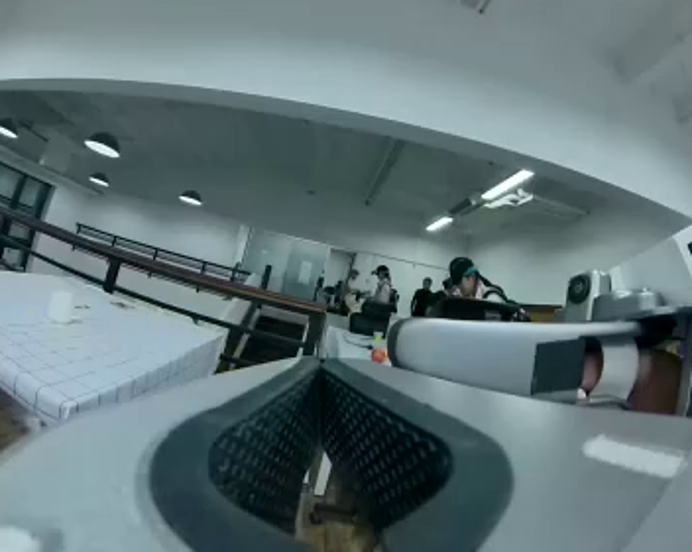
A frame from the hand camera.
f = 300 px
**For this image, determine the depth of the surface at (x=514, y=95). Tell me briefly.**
About 1.69 m from the camera.

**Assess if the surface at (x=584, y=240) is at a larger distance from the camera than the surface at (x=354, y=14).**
yes

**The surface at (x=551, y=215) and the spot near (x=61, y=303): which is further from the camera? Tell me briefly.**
The surface at (x=551, y=215) is further.

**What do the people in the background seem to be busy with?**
Working or gathering in a shared indoor space

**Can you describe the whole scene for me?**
This is a tilted, wide-angle view of a bright indoor space with white walls, dome-shaped hanging lamps and tube lights. A table with a white checked cloth stands on the left beside a dark railing, and several people are gathered further back. Part of a pale device with dark, textured surfaces fills the foreground.

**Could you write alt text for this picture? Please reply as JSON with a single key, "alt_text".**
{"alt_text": "Tilted wide-angle view of a white-walled room with a dark railing, a table with a checked white cloth, ceiling lights and several people in the background."}

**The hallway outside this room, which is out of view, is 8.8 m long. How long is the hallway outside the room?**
8.8 m

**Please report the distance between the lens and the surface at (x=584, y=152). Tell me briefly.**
It's roughly 1.69 m from the lens.

